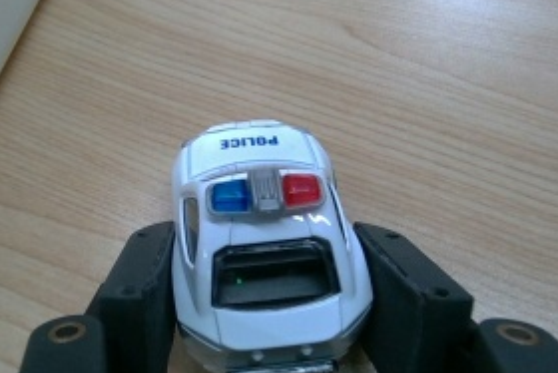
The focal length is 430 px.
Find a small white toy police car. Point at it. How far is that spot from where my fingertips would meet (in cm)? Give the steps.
Where the fingertips would meet: pixel (260, 258), depth ≈ 11.2 cm
Small white toy police car: pixel (270, 268), depth ≈ 7.7 cm
Ahead = object depth - fingertip depth = 7.7 - 11.2 = -3.5 cm
Right of the fingertips ≈ -0.1 cm
Down from the fingertips ≈ 0.0 cm
Distance = sqrt(ahead^2 + right^2 + down^2) = sqrt((-3.5)^2 + (-0.1)^2 + 0.0^2) = 3.5 cm
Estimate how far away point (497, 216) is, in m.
0.116
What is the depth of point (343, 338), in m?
0.074
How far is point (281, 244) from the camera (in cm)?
7.7
